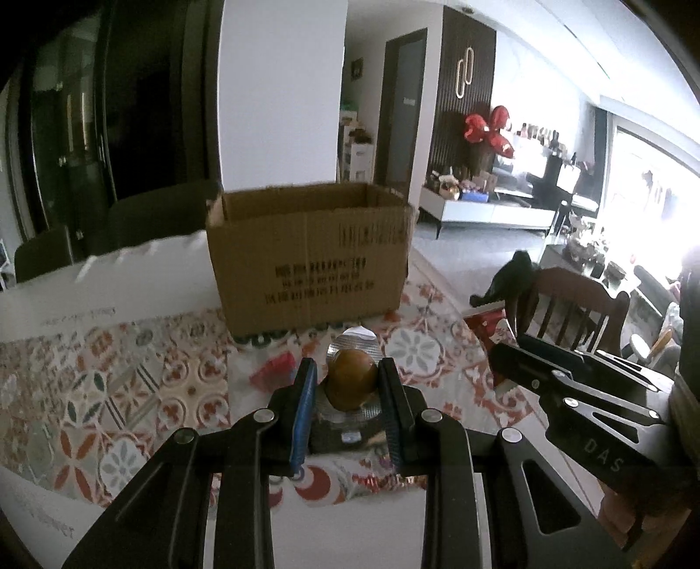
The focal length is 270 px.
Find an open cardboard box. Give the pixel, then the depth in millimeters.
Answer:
(306, 253), 276 millimeters

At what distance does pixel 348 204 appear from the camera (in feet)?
1.329

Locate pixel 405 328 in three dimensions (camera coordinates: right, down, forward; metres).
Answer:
(0.079, 0.042, 0.359)

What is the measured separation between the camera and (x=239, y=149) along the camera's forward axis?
3.514 feet

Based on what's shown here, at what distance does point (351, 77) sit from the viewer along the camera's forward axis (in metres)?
3.180

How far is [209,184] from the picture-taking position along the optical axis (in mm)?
573

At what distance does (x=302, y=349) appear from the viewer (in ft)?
1.056

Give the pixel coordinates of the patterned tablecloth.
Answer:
(109, 394)

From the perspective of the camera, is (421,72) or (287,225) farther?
(421,72)

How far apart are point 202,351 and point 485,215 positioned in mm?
2604

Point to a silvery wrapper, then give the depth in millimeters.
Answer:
(352, 383), 116 millimeters

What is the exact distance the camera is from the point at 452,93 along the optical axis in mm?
1762

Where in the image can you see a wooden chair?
(568, 301)

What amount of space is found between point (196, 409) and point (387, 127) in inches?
139.69

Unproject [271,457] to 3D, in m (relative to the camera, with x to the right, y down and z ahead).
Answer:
(-0.022, 0.046, 0.066)

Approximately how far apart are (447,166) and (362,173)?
139.0cm

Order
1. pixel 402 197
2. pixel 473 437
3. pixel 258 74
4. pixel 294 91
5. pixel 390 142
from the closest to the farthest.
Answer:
pixel 473 437
pixel 402 197
pixel 258 74
pixel 294 91
pixel 390 142

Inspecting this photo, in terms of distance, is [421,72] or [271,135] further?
[421,72]

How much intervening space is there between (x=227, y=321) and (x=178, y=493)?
27.2cm

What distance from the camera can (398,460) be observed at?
2.76 inches

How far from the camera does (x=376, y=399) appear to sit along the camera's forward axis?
0.121m

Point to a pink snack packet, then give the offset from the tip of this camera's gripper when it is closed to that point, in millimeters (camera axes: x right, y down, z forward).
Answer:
[274, 372], offset (-77, 45, 142)
